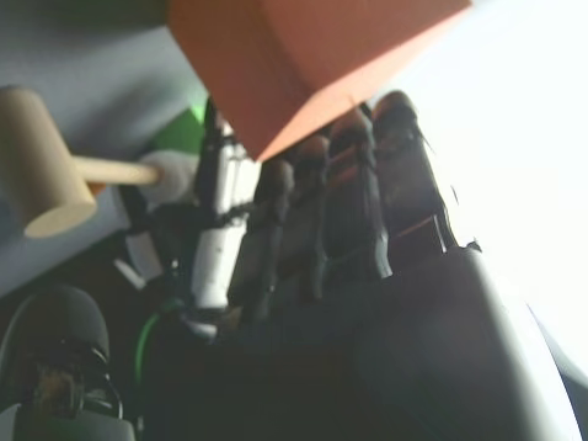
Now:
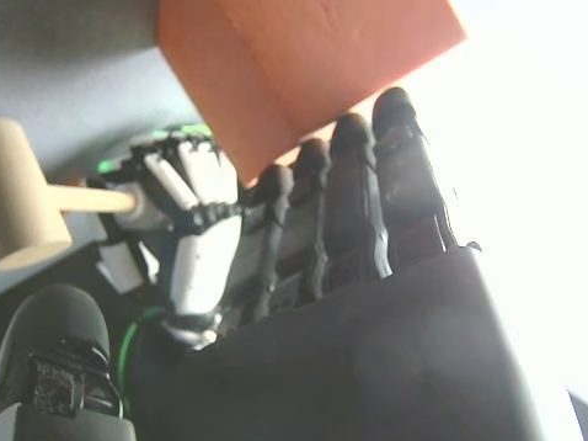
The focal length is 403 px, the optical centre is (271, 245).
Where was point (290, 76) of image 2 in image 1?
[300, 38]
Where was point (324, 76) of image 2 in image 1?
[332, 38]
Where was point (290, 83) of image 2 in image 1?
[300, 44]
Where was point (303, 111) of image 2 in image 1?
[312, 71]
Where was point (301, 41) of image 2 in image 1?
[310, 4]
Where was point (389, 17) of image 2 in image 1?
out of view
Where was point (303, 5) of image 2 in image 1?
out of view
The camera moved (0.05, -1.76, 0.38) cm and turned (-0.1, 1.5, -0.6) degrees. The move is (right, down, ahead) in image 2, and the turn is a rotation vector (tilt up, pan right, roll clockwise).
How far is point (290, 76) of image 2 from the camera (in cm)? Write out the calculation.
In image 1: (300, 38)
Lens distortion: small
With the camera's turn undone = (300, 38) rotated by (0.1, -1.5, 0.6) degrees = (292, 38)
Shift in y = 38 - 76 = -38 px
Pixels from centre = 38 - 245 = -207 px
Depth = (focal length × move down - pixels from centre × move ahead) / shift = (403 × (-1.76) - (-207) × 0.38) / (-38) = (-709.28 - (-78.66)) / (-38) = -630.62 / (-38) = 16.6 cm
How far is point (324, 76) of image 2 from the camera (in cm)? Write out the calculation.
In image 1: (332, 38)
Lens distortion: small
With the camera's turn undone = (332, 38) rotated by (0.1, -1.5, 0.6) degrees = (323, 38)
Shift in y = 38 - 76 = -38 px
Pixels from centre = 38 - 245 = -207 px
Depth = (focal length × move down - pixels from centre × move ahead) / shift = (403 × (-1.76) - (-207) × 0.38) / (-38) = (-709.28 - (-78.66)) / (-38) = -630.62 / (-38) = 16.6 cm
